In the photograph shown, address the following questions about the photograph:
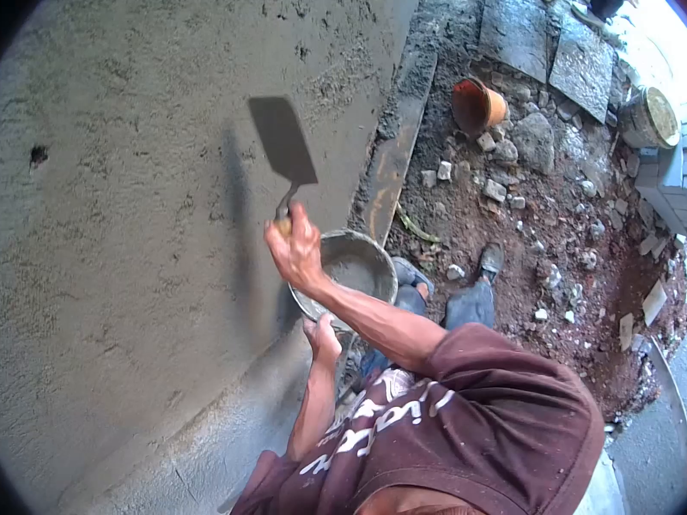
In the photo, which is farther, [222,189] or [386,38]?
[386,38]

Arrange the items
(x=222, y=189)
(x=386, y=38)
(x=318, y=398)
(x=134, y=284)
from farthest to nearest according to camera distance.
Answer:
(x=386, y=38), (x=318, y=398), (x=222, y=189), (x=134, y=284)

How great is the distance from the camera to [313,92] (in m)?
0.45

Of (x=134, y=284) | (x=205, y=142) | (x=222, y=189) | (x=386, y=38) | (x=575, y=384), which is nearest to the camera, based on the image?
(x=575, y=384)

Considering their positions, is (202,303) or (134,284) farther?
(202,303)

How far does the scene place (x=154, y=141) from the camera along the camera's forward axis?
207 mm

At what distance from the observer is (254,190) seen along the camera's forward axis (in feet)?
1.38

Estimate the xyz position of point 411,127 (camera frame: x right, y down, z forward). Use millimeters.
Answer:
(308, -597, 1082)

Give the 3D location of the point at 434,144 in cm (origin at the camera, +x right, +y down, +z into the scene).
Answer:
(43.1, -54.1, 112.9)

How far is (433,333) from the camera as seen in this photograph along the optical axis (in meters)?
0.36

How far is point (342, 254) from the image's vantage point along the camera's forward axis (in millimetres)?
749

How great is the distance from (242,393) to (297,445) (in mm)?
399

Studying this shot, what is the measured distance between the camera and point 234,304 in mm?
470

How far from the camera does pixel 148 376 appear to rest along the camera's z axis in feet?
0.92

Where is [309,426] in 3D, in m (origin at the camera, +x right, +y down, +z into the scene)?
(-0.063, 0.304, 0.404)

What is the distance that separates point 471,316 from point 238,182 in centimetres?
63.7

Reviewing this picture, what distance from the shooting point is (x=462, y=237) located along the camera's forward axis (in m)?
1.20

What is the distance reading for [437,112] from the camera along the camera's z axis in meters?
1.08

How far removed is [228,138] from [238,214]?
0.423 ft

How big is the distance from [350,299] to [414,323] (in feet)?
0.33

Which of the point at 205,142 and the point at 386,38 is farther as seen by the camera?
the point at 386,38

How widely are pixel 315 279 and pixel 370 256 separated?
1.127 ft

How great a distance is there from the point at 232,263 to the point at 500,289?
1278mm
